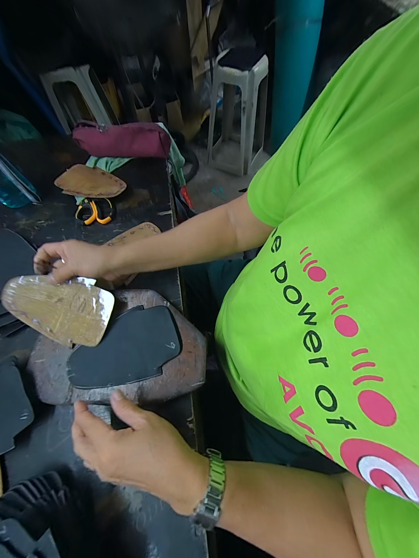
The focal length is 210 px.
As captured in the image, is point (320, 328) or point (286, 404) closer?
point (320, 328)

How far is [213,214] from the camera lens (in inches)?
13.98

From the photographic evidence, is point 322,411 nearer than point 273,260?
Yes

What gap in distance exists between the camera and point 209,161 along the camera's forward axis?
4.948 ft

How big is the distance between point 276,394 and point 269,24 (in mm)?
1609

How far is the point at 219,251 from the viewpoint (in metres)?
0.369

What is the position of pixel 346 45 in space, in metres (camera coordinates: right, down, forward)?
(0.706, -1.203, 1.064)

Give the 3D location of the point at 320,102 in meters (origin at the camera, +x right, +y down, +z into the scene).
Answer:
(0.098, -0.155, 0.182)

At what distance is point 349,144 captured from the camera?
0.156 meters

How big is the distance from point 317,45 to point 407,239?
159.0 centimetres

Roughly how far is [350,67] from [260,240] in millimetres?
213

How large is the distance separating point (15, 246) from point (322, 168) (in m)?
0.541

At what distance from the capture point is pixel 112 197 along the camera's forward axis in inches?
18.18

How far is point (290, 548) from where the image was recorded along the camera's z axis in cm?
20.1

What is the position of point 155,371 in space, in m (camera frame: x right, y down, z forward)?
(-0.080, 0.136, 0.305)

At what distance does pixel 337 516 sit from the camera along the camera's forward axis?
0.695 feet

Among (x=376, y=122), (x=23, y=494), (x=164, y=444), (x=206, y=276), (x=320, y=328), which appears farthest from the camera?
(x=206, y=276)

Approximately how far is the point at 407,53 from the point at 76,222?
0.518 m

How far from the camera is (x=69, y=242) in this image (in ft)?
1.064

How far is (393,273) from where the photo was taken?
0.142 metres

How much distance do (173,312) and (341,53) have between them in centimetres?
160.2

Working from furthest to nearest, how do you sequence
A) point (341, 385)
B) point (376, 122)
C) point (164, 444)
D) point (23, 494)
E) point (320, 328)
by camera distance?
point (23, 494)
point (164, 444)
point (320, 328)
point (341, 385)
point (376, 122)
